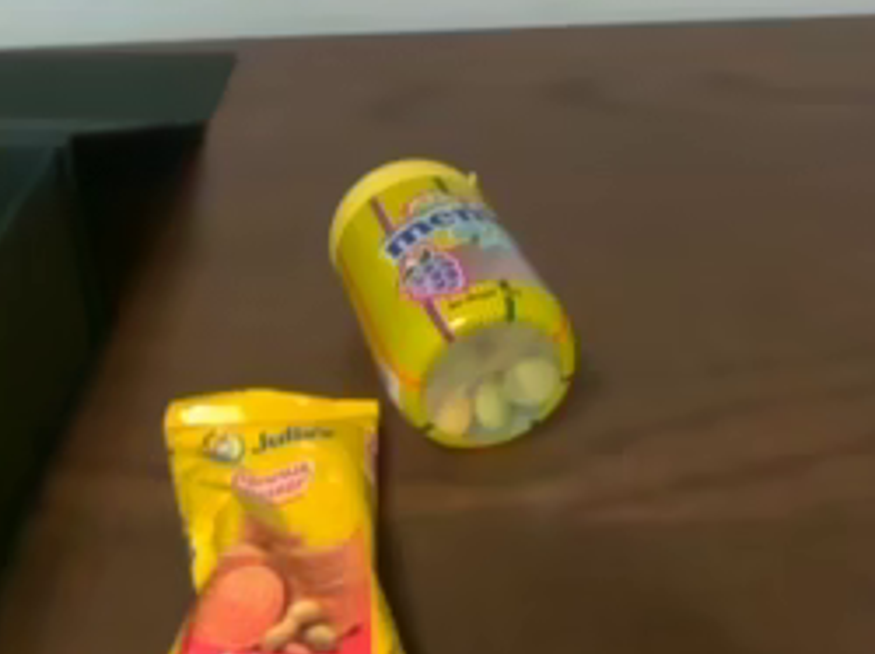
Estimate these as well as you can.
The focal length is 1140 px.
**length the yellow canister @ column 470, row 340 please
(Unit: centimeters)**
9.5 cm.

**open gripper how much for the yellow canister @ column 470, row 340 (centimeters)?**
5.2 cm.

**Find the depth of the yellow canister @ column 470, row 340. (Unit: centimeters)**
31.2 cm.

